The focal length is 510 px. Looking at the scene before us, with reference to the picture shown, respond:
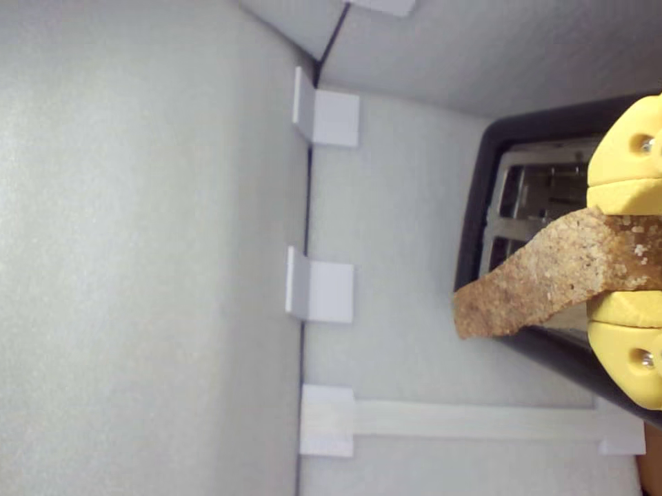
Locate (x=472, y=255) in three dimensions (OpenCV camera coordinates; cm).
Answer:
(16.5, 0.9, 60.2)

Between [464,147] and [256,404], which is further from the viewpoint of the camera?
[464,147]

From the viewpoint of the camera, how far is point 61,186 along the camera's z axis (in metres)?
0.398

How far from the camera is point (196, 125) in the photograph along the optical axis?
49.9 cm

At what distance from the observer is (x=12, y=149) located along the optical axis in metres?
0.382

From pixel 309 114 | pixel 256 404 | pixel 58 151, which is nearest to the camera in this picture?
pixel 58 151

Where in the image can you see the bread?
(564, 275)

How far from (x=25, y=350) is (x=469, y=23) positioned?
52.7 centimetres

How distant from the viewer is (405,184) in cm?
69.7

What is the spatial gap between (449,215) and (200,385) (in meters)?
0.412

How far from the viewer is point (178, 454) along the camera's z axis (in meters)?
0.427

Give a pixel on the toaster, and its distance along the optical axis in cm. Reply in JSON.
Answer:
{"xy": [478, 207], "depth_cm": 58.5}

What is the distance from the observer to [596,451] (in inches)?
27.10

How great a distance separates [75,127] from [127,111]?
0.049 metres

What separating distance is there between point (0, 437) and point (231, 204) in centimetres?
28.0

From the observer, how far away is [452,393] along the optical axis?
2.167 feet

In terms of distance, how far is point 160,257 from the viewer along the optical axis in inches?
17.51

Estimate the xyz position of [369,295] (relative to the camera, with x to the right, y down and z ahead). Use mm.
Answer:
(50, 62, 658)

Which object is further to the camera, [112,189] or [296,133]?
[296,133]
